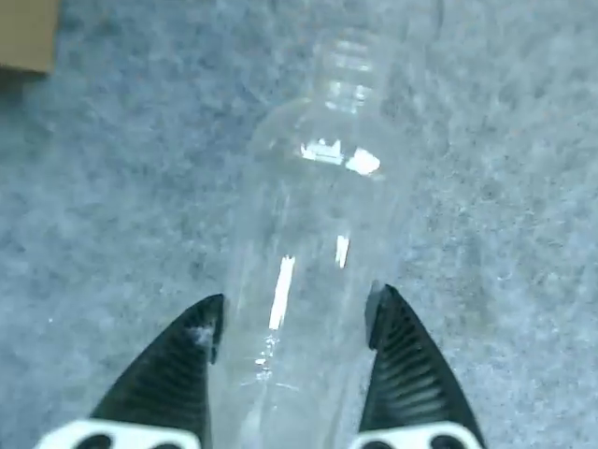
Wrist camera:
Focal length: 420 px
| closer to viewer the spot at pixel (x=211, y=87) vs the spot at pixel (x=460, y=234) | the spot at pixel (x=211, y=87) |
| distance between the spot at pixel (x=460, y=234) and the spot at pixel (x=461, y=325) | 4.1 centimetres |
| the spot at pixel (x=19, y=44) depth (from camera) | 12.1 centimetres |
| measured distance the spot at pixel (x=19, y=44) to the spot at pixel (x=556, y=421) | 25.9 centimetres |
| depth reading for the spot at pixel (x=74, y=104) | 14.4 centimetres |
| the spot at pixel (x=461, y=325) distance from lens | 18.0 centimetres |
